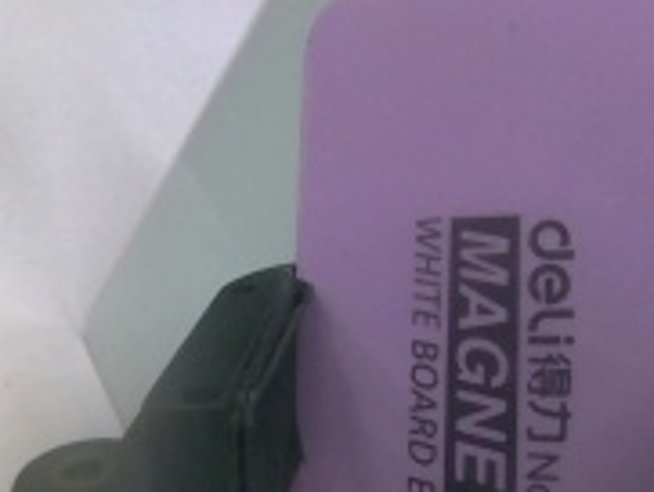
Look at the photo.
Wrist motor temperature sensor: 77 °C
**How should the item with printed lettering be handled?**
Grip it gently by its sides

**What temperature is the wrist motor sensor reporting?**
77 °C

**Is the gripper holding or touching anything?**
The dark gripper finger appears to be touching the side of the purple item, though it's hard to tell if it has a firm hold.

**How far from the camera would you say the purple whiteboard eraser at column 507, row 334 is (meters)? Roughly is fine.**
It's roughly 0.08 m from the lens.

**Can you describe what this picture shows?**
A blurry close-up shows a purple Deli whiteboard eraser with dark sideways lettering, next to a dark gripper part, with pale surfaces behind.

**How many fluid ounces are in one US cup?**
8 fluid ounces

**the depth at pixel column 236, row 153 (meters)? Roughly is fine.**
Around 0.19 m.

